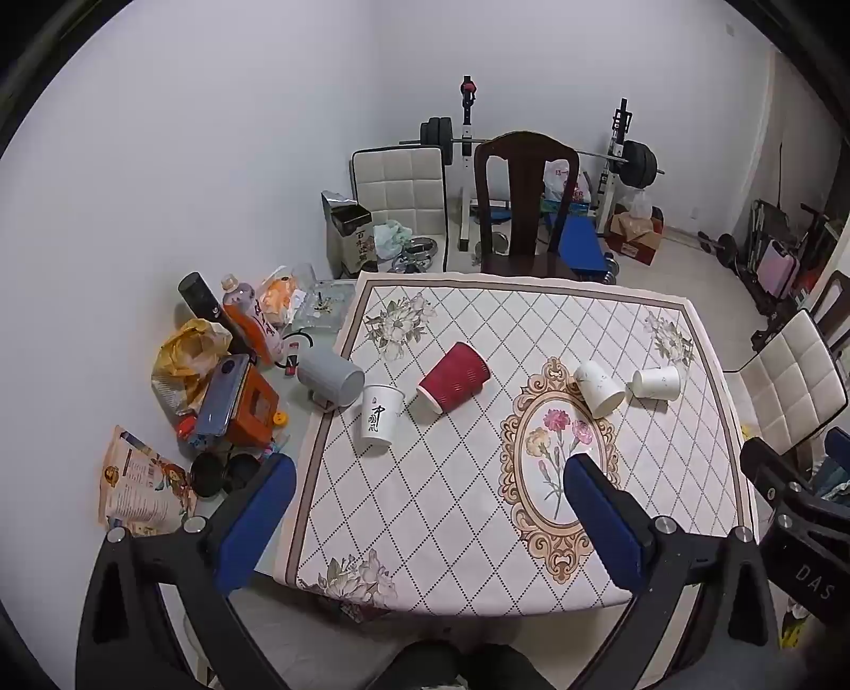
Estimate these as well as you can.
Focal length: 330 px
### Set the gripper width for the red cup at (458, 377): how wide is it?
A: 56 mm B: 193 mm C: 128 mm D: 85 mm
D

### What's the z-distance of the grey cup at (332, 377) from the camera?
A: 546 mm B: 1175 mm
A

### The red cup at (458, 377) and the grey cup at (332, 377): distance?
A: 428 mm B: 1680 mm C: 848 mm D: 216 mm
D

